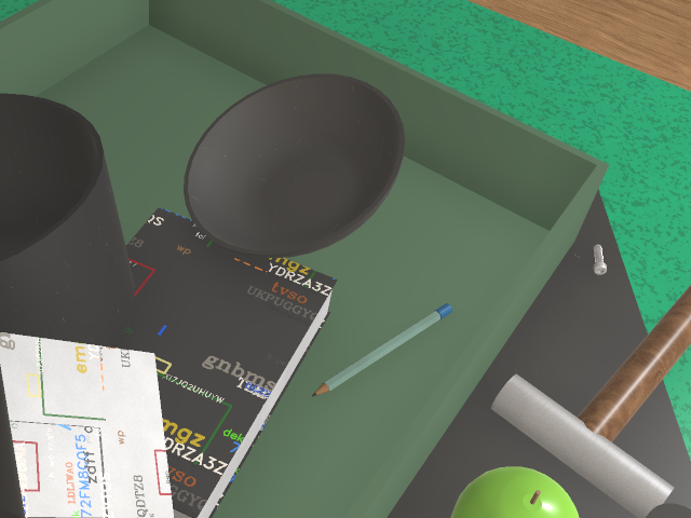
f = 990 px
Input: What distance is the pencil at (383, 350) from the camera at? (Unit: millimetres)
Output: 620
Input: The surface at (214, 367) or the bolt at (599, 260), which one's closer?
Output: surface at (214, 367)
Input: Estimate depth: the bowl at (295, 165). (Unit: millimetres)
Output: 666
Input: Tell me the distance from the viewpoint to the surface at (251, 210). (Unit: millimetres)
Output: 654
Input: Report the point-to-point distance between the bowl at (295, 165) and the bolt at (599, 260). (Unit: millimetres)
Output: 229
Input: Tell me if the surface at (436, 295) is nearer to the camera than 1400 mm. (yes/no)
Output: yes
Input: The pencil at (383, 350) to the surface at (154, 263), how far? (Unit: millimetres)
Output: 151
